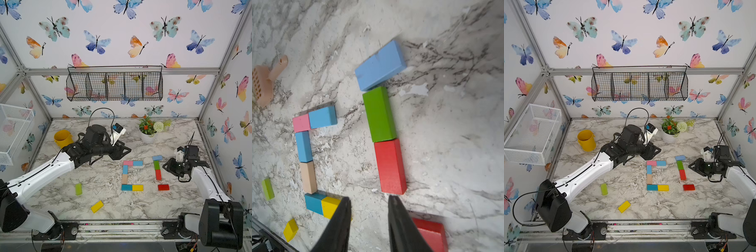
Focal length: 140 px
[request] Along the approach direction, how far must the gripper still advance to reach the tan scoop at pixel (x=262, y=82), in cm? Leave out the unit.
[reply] 29.3
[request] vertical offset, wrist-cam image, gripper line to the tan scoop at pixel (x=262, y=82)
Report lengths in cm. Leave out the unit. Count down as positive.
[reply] -1.9
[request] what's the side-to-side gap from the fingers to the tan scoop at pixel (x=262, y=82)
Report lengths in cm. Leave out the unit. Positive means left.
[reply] +26.1
